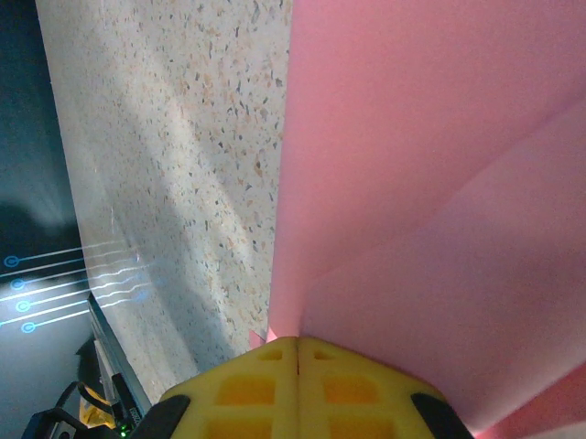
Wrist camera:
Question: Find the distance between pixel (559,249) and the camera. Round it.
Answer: 0.05 m

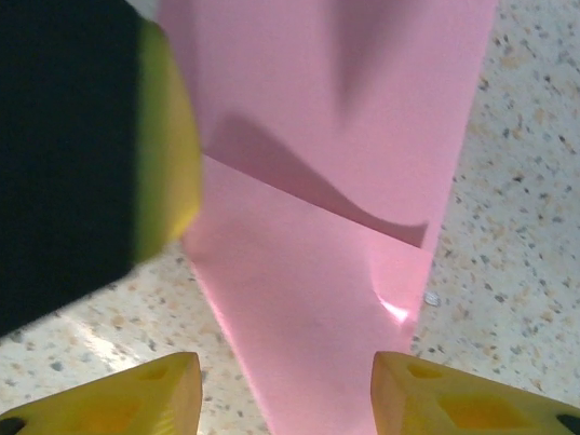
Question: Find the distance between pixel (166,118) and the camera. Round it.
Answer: 0.06 m

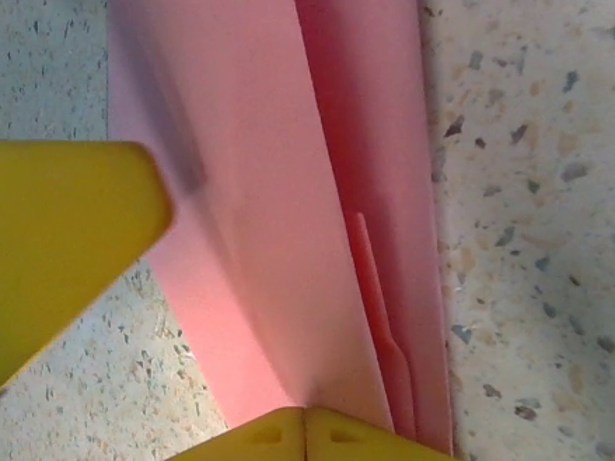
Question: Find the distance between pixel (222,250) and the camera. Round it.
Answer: 0.10 m

